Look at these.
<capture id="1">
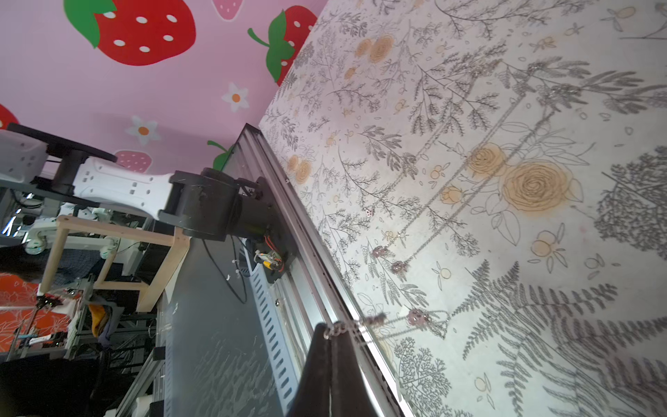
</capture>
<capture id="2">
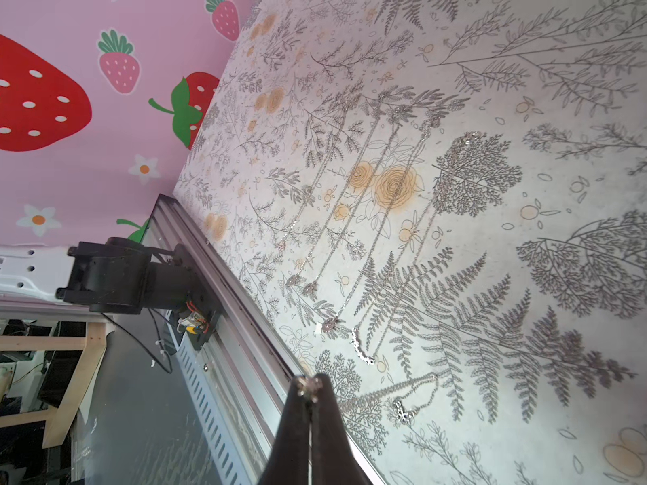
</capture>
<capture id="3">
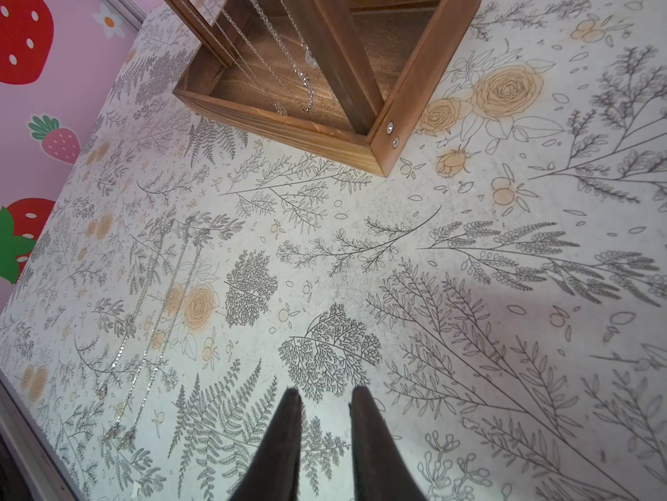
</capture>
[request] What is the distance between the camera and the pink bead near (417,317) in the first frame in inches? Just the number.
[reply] 8
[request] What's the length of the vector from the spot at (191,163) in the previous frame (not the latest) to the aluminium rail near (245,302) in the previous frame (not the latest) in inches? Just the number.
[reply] 14
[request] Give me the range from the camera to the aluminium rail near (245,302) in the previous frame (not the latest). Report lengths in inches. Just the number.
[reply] 14
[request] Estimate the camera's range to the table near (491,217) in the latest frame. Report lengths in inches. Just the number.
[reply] 7
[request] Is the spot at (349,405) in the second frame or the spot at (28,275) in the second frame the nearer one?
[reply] spot at (349,405) in the second frame
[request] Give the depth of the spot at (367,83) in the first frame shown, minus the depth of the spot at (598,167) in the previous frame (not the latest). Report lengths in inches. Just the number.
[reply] 7
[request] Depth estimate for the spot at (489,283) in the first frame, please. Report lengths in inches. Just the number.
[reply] 7
